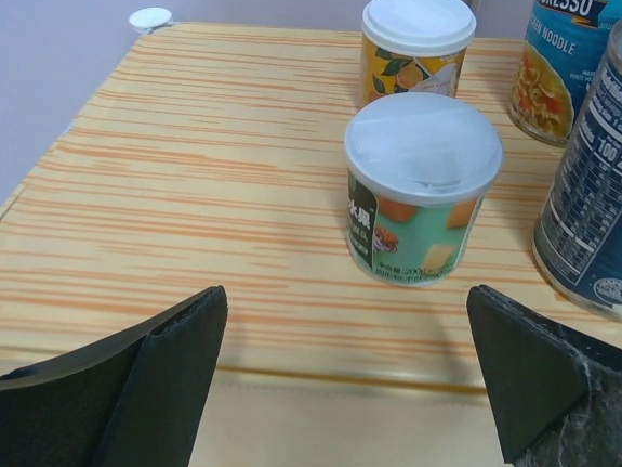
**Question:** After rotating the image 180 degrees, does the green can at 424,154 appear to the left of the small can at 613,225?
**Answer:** No

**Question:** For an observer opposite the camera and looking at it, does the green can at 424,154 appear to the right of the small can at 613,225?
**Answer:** Yes

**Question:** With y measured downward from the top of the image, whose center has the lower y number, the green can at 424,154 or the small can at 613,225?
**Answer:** The green can

